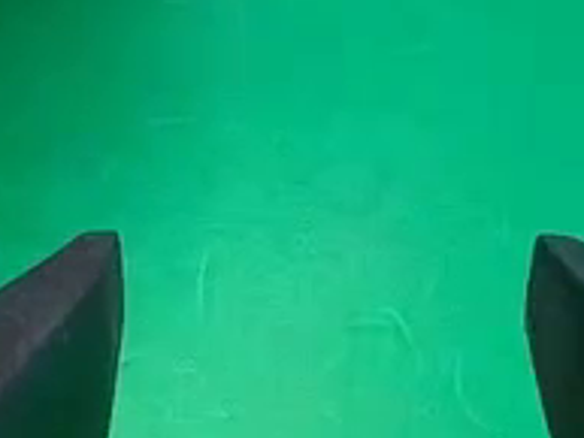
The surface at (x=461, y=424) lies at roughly 33 centimetres from the camera.
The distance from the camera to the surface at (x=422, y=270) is 36 centimetres.
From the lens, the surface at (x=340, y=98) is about 41 centimetres away.
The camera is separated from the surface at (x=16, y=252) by 35 centimetres.
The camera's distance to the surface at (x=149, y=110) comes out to 39 centimetres.
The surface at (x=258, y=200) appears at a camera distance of 37 centimetres.
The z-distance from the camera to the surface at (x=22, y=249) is 35 centimetres.
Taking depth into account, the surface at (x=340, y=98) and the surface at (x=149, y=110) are 8 centimetres apart.
